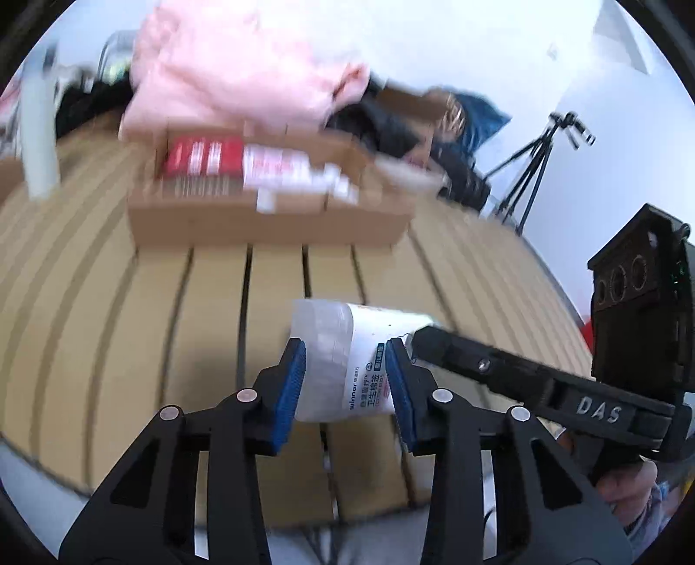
Out of the pink garment at (243, 64) and the slatted tan desk at (130, 326), closest to the camera is the slatted tan desk.
Out of the spot at (508, 240) and the spot at (345, 217), closest to the camera is the spot at (345, 217).
Out of the spot at (412, 436) and the spot at (361, 446), closest to the camera is the spot at (412, 436).
Out of the spot at (328, 191) and the spot at (175, 316), closest to the camera is the spot at (175, 316).
The spot at (363, 291) appears at a camera distance of 0.28 m.
From the slatted tan desk at (130, 326) to the pink garment at (243, 64) it is 0.42 m.
